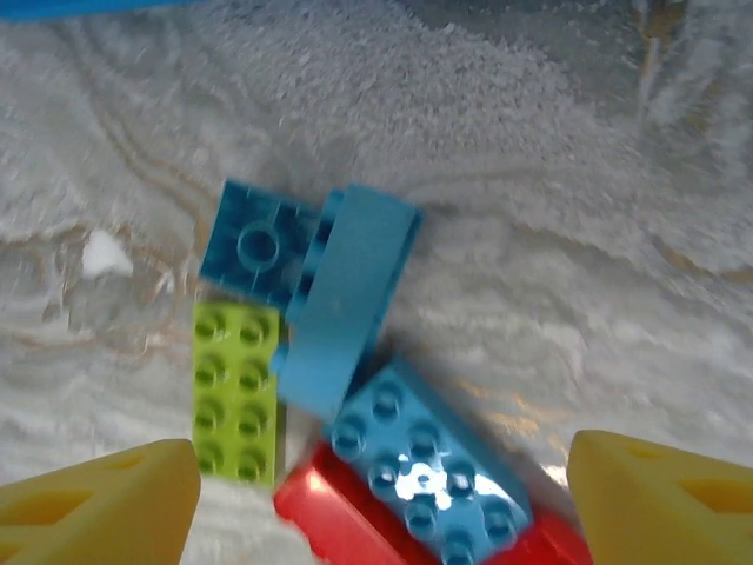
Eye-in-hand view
Q1. Gripper needs to line up with the red brick at (335, 530). Right or left? Answer in JSON.
A1. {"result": "left"}

Q2. Picture the camera frozen in place: which way must the lime brick at (235, 389) move to reach the horizontal centre of the image? Answer in JSON.
A2. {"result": "right"}

